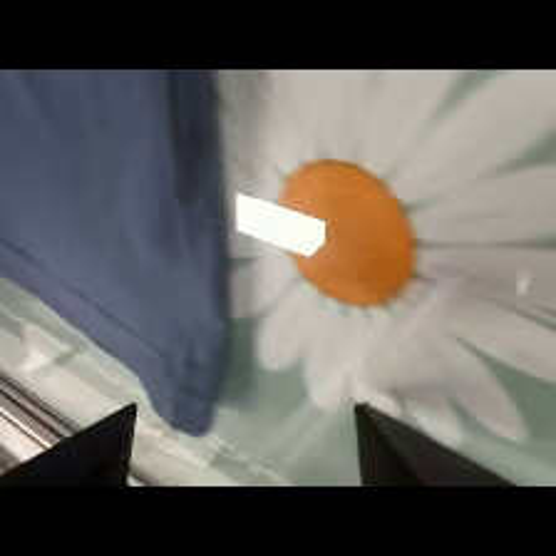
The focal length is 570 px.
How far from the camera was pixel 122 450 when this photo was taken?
177 mm

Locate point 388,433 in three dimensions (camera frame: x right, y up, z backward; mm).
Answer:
(43, -37, -167)

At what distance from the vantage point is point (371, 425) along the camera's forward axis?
7.03 inches

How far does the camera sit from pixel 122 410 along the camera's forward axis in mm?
187

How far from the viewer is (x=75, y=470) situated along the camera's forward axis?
5.55 inches

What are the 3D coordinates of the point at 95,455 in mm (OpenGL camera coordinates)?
(-39, -40, -153)

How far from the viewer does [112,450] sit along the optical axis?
0.547 ft

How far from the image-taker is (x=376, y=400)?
0.211 meters

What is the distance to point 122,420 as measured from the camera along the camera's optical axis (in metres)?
0.178

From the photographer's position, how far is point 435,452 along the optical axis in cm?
15.1

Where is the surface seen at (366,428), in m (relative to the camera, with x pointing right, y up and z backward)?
(0.040, -0.039, -0.184)

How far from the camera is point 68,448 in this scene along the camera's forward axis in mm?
154
